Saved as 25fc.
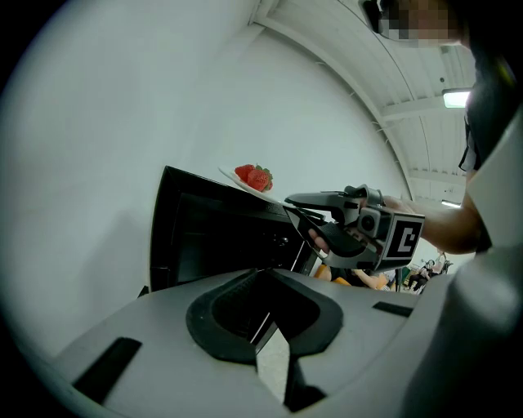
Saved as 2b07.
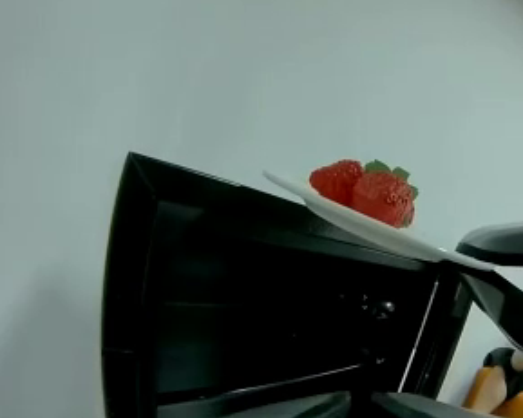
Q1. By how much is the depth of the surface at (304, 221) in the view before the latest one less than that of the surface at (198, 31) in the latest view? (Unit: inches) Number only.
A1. 27

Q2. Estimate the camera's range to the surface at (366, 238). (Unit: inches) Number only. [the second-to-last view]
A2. 5

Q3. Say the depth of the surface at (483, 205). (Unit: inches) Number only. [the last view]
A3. 37

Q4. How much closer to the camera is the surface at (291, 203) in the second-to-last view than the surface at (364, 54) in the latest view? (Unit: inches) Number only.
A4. 29

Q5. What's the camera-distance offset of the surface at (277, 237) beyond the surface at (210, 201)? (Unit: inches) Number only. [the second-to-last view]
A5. 9

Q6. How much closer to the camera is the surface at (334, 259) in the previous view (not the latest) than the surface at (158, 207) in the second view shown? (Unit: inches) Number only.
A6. 2

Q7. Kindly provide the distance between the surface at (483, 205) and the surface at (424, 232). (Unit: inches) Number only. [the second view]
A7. 14

